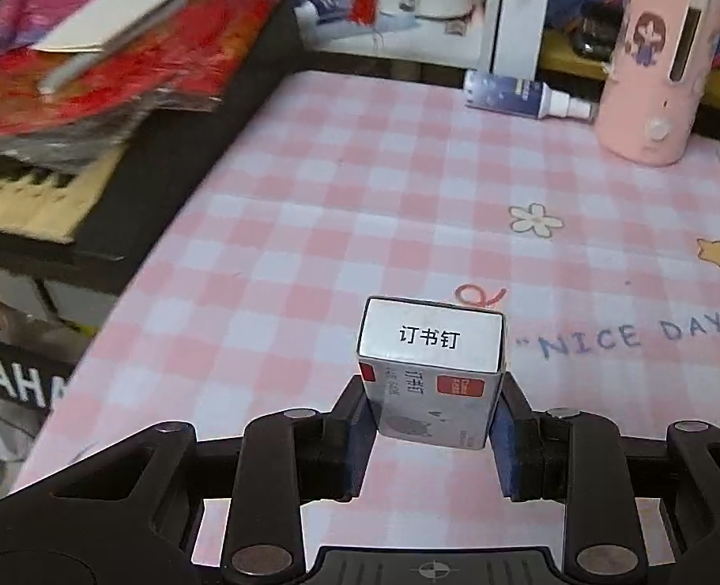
### Depth estimate for the point at (249, 529), please.
71 millimeters

### The point at (280, 577) closer than 150 millimeters to the lens? Return a boolean.
True

### please estimate depth for the point at (697, 251)
383 millimeters

### The point at (583, 98) farther than the point at (118, 457) by?
425 millimeters

### Relative to the point at (657, 384), how far back does the point at (265, 292) sit?
52 millimeters

### How much is the distance from the point at (118, 457) to the point at (265, 292)?
270 millimeters

